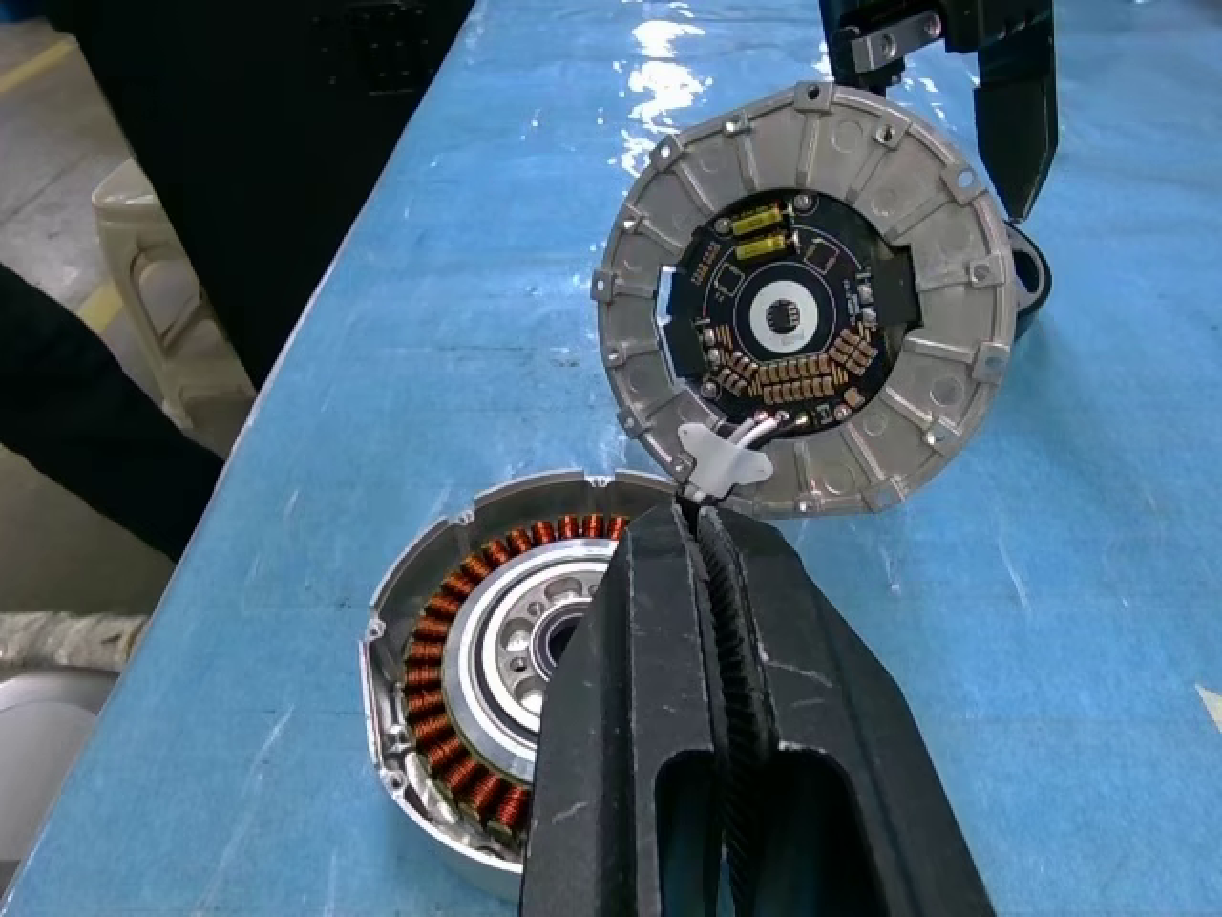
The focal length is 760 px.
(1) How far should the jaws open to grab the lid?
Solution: approximately 9.1 centimetres
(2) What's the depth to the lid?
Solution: approximately 16.3 centimetres
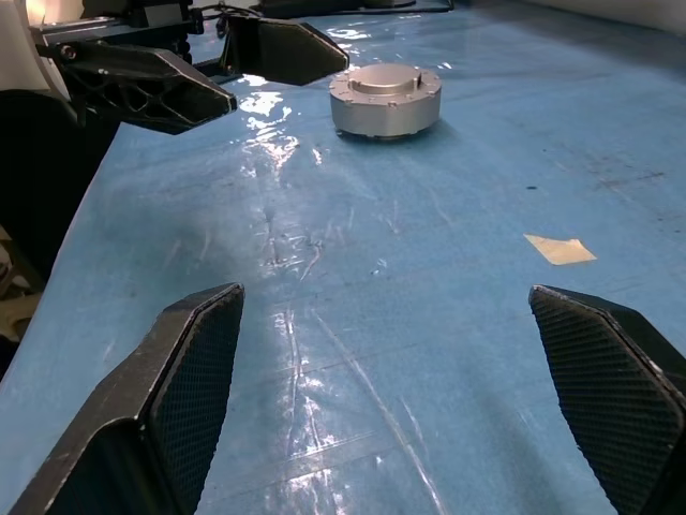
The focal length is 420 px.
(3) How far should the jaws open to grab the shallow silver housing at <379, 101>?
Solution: approximately 8.6 centimetres
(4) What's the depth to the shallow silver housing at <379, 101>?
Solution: approximately 33.1 centimetres
